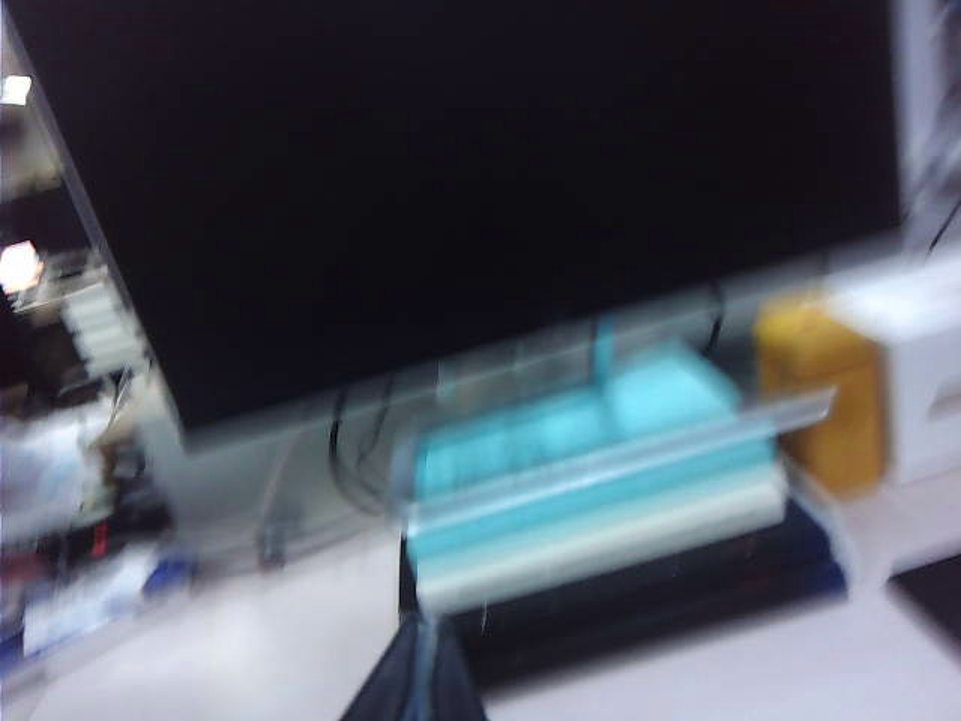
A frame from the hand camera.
- how far ahead of the gripper tips is the large black monitor along its axis
Measure in cm. Number only.
= 37.6
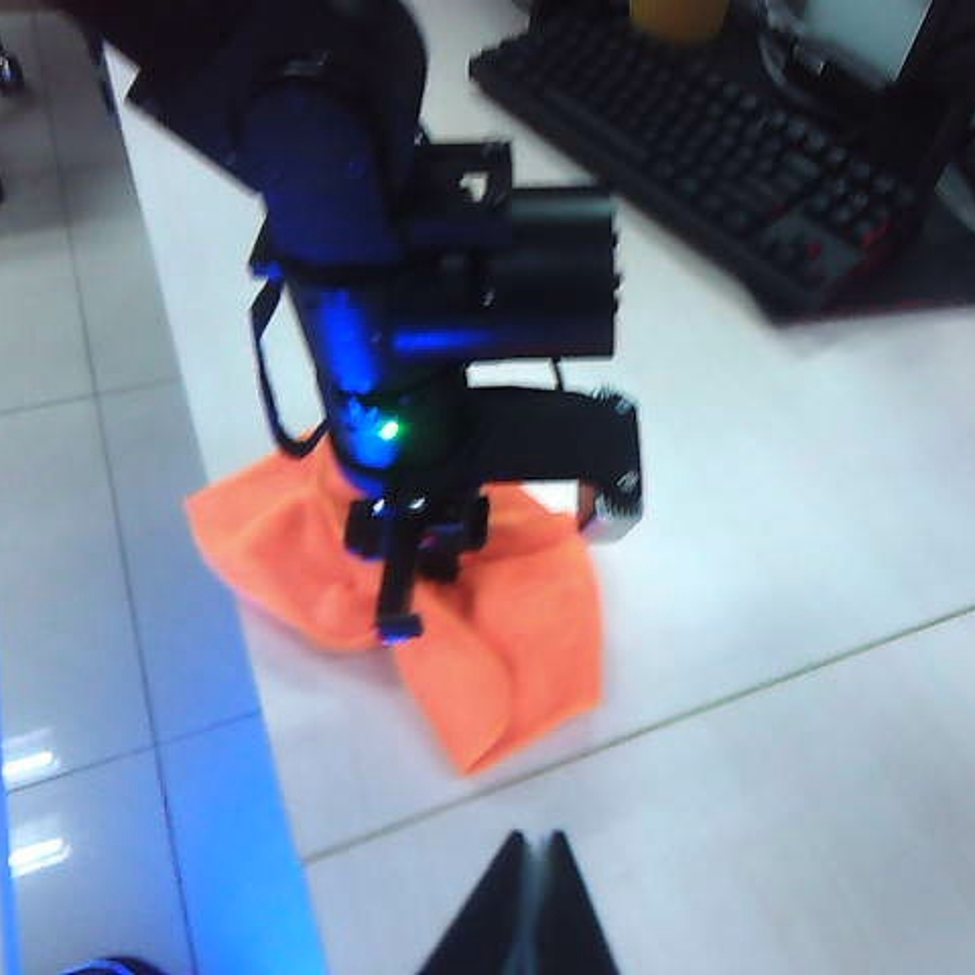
- how far ahead of the gripper tips is the crumpled orange microfibre rag at pixel <478, 632> along its axis
Measure in cm. Number only.
= 26.8
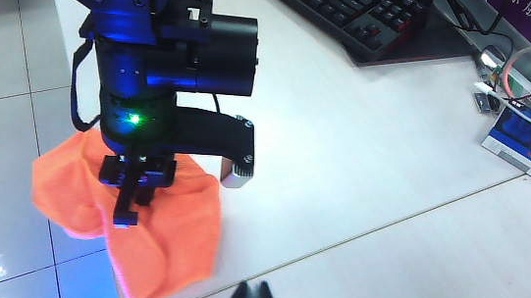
- how far ahead of the gripper tips is the rag at pixel <172, 223> along its axis
Measure in cm. Number only.
= 23.1
